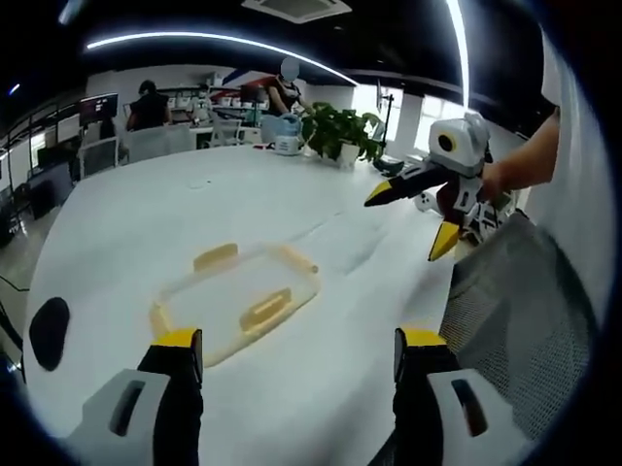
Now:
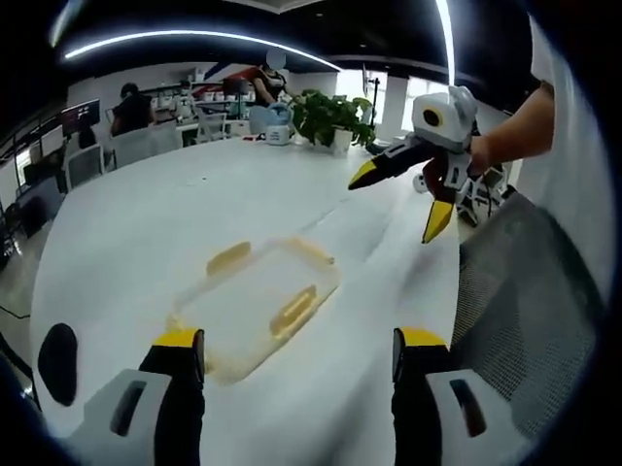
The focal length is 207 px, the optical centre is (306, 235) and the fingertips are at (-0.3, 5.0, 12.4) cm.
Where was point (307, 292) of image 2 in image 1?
[281, 294]
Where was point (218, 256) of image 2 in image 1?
[204, 254]
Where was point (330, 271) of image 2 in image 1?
[312, 279]
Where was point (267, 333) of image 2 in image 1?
[238, 329]
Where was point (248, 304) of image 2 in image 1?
[227, 301]
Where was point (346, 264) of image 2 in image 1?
[329, 274]
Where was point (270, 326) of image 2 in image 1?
[240, 322]
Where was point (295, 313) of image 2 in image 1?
[267, 312]
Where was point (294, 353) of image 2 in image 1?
[265, 352]
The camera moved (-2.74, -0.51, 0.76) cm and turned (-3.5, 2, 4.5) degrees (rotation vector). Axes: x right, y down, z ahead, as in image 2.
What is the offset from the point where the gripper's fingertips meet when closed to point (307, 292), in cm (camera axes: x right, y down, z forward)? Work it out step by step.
Match in image 1: (281, 294)
Lens distortion: small
With the camera's turn undone = (281, 294) rotated by (3.5, -2, -4.5) degrees = (278, 283)
Parallax in x = 278 - 307 = -29 px
Pixels from centre = 278 - 306 = -28 px
Depth = (focal length × move right - pixels from centre × move ahead) / parallax = (207 × (-2.74) - (-28) × 0.76) / (-29) = (-567.18 - (-21.28)) / (-29) = -545.9 / (-29) = 18.8 cm
Right of the camera ≈ 0.1 cm
Down from the camera ≈ 5.4 cm
Offset = (right, down, depth) - fingertips = (0.1, 5.4, 18.8) - (-0.3, 5.0, 12.4) = (0.4, 0.4, 6.4) cm
Would closing now pinch that exact spot? no
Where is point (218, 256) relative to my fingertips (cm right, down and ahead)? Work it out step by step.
Match in image 1: (204, 254)
Lens distortion: too large to triangulate
Depth ≈ 20.2 cm
Right of the camera ≈ -9.3 cm
Down from the camera ≈ 2.3 cm
Offset = (right, down, depth) - fingertips = (-9.3, 2.3, 20.2) - (-0.3, 5.0, 12.4) = (-9.0, -2.7, 7.8) cm
Would closing now pinch that exact spot? no
